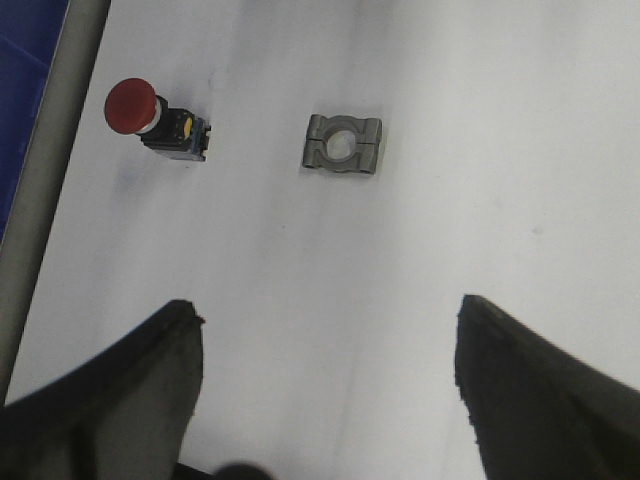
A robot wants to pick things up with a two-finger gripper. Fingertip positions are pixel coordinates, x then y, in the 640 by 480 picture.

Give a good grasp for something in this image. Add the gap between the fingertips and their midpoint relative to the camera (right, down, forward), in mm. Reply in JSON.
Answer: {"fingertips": [[134, 158], [179, 85]], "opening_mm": 61, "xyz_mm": [-116, -67, 348]}

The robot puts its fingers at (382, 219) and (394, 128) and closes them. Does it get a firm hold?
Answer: No

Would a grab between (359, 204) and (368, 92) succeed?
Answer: Yes

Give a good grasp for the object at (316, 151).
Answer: [[335, 189], [351, 103]]

